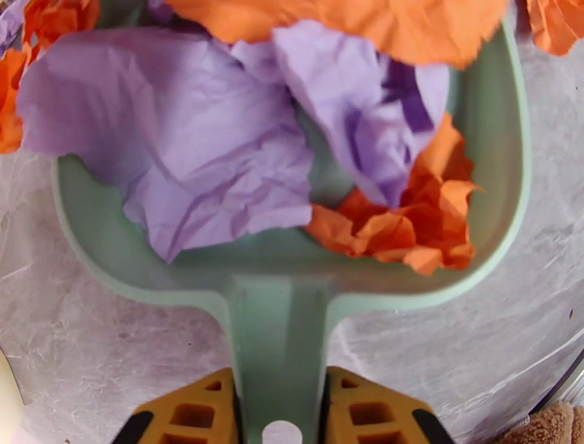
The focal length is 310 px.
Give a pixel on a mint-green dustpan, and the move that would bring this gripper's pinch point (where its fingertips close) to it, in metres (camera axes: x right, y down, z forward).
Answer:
(503, 182), offset (0.058, -0.061, -0.023)

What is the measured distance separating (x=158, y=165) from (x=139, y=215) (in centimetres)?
2.0

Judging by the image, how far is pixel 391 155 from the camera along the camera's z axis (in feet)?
0.201

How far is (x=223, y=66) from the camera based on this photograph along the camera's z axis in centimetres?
6.8

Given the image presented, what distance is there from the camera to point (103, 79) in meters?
0.061

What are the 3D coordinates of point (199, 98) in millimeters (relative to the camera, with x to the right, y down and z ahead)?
(-21, -33, 71)

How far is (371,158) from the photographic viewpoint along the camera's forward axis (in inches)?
2.56

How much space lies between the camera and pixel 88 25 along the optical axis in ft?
0.210

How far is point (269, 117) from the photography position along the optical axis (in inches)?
3.10

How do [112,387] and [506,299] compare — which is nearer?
[506,299]

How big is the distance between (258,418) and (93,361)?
0.416 feet

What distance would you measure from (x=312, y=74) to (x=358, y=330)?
0.306ft

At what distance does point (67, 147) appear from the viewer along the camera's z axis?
70 millimetres

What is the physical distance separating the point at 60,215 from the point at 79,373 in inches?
5.52

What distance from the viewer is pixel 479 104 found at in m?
0.074

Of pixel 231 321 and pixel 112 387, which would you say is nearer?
pixel 231 321

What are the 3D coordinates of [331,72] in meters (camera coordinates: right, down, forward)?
(0.010, -0.034, 0.060)

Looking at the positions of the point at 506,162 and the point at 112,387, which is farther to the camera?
the point at 112,387
